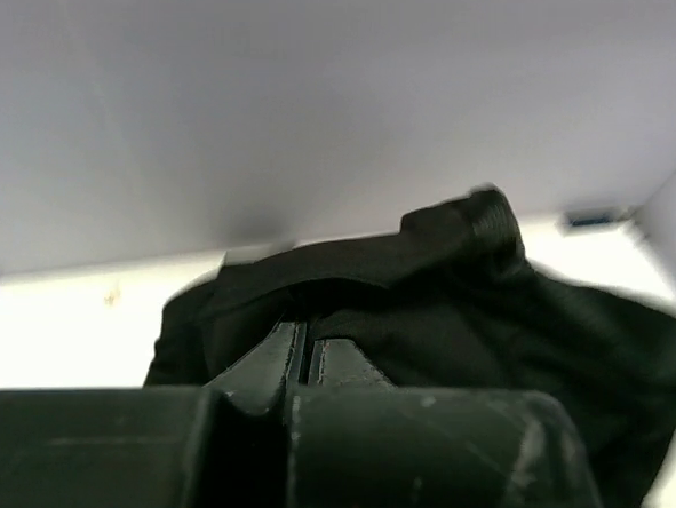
- the spot at column 93, row 68 distance from lens: 41 cm.
- the spot at column 625, row 236 distance from lens: 76 cm.
- the spot at column 301, row 152 distance from lens: 55 cm.
- the spot at column 158, row 90 distance from lens: 44 cm.
- the spot at column 587, row 144 distance from lens: 64 cm.
- the spot at column 113, row 70 distance from lens: 42 cm.
- real distance the spot at column 301, row 152 to the spot at column 587, row 144: 41 cm.
- direct distance the spot at column 113, row 70–the spot at column 625, row 236: 79 cm.
